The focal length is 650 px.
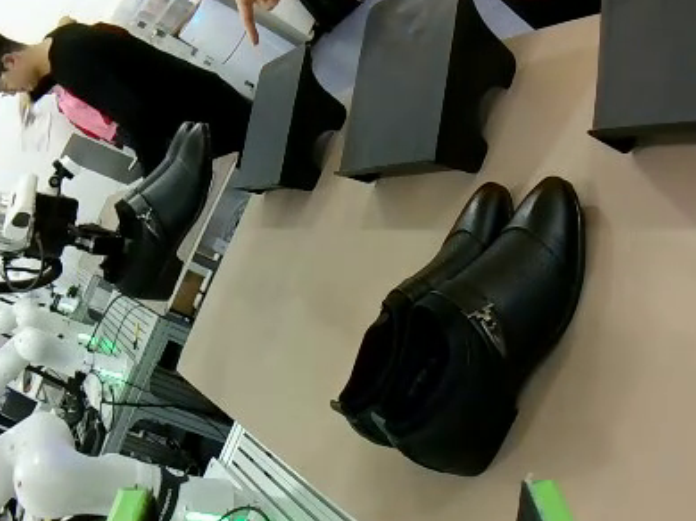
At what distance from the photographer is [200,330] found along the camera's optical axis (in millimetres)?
1208

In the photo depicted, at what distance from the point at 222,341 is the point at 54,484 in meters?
0.375

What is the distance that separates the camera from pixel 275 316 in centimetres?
96.8

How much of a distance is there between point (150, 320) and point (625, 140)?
6.261ft

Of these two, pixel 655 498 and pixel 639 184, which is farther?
pixel 639 184

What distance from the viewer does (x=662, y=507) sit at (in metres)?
0.368

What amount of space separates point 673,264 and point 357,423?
0.971 ft

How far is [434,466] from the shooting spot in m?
0.501

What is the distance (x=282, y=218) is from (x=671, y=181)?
0.731 metres

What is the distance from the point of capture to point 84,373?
7.077 ft

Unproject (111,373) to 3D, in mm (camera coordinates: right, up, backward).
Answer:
(-832, -390, -2152)

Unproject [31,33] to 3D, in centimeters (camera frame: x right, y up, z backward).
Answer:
(-239.7, 180.3, -438.2)

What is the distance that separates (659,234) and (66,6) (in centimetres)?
502.6

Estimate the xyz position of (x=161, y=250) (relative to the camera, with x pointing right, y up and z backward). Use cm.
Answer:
(-26.9, 1.7, -91.3)

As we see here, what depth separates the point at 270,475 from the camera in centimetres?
104.9

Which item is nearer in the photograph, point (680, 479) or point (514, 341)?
point (680, 479)

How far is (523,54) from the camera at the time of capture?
2.388 feet

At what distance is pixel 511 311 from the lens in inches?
19.37

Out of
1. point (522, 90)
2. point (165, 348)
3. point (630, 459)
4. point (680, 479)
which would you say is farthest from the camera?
point (165, 348)

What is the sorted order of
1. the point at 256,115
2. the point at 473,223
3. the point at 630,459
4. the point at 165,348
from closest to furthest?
the point at 630,459 → the point at 473,223 → the point at 256,115 → the point at 165,348

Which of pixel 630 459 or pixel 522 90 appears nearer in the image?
pixel 630 459

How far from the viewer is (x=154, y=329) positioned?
2.099 metres

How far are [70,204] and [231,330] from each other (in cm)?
35.7
